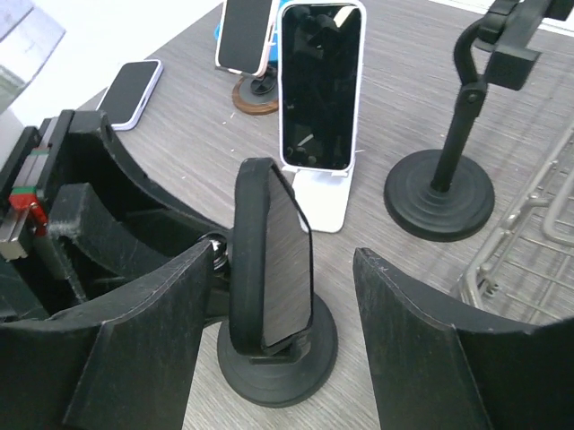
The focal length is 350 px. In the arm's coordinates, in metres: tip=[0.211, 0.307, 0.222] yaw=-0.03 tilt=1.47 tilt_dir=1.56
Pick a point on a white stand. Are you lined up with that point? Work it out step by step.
White stand: at (321, 192)
Where the gripper would land if lowered straight down: (281, 256)
Error right in the picture: about 0.007 m
Error up in the picture: about 0.175 m
Picture right, in the arm's axes = (cos(yaw), sin(yaw)) = (cos(-0.03), sin(-0.03)) = (1.000, -0.030)
Picture up, in the arm's axes = (-sin(yaw), cos(yaw)) = (0.030, 1.000)
Move = error right * picture right + error up * picture up = 0.007 * (1.000, -0.030) + 0.175 * (0.030, 1.000) = (0.012, 0.175) m
Target = tip + move = (0.211, 0.307) + (0.012, 0.175) = (0.223, 0.482) m
Distance to move = sqrt(0.012^2 + 0.175^2) = 0.175 m
Lined up (within 0.02 m)? 0.175 >= 0.02, so no
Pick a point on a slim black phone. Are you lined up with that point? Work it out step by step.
Slim black phone: at (272, 273)
Where the gripper would land if lowered straight down: (281, 256)
Error right in the picture: about -0.001 m
Error up in the picture: about -0.014 m
Picture right, in the arm's axes = (cos(yaw), sin(yaw)) = (cos(-0.03), sin(-0.03)) = (1.000, -0.030)
Picture up, in the arm's axes = (-sin(yaw), cos(yaw)) = (0.030, 1.000)
Move = error right * picture right + error up * picture up = -0.001 * (1.000, -0.030) + (-0.014) * (0.030, 1.000) = (-0.001, -0.014) m
Target = tip + move = (0.211, 0.307) + (-0.001, -0.014) = (0.210, 0.293) m
Distance to move = sqrt((-0.001)^2 + (-0.014)^2) = 0.014 m
Lined up (within 0.02 m)? 0.014 < 0.02, so yes
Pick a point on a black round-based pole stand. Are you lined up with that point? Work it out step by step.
Black round-based pole stand: at (270, 385)
Where the gripper would land if lowered straight down: (281, 256)
Error right in the picture: about -0.047 m
Error up in the picture: about -0.023 m
Picture right, in the arm's axes = (cos(yaw), sin(yaw)) = (cos(-0.03), sin(-0.03)) = (1.000, -0.030)
Picture up, in the arm's axes = (-sin(yaw), cos(yaw)) = (0.030, 1.000)
Move = error right * picture right + error up * picture up = -0.047 * (1.000, -0.030) + (-0.023) * (0.030, 1.000) = (-0.048, -0.022) m
Target = tip + move = (0.211, 0.307) + (-0.048, -0.022) = (0.163, 0.285) m
Distance to move = sqrt((-0.048)^2 + (-0.022)^2) = 0.053 m
Lined up (within 0.02 m)? 0.053 >= 0.02, so no
